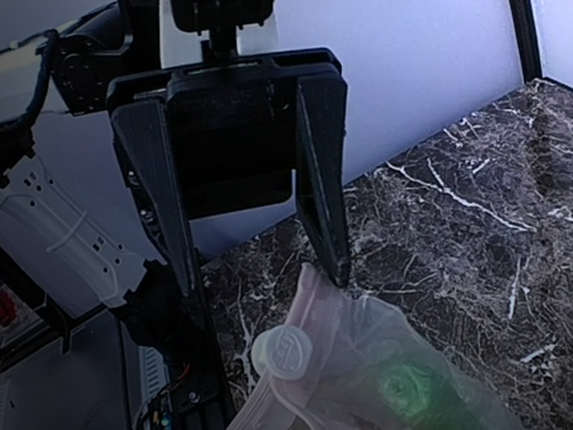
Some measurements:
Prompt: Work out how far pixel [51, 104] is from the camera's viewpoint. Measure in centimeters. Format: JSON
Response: {"answer_cm": 29}

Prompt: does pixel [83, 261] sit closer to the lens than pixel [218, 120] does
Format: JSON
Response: {"answer": false}

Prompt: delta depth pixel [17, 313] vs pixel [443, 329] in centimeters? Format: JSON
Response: {"answer_cm": 39}

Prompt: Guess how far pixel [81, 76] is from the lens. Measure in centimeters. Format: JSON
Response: {"answer_cm": 26}

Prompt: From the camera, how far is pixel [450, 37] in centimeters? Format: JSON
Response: {"answer_cm": 71}

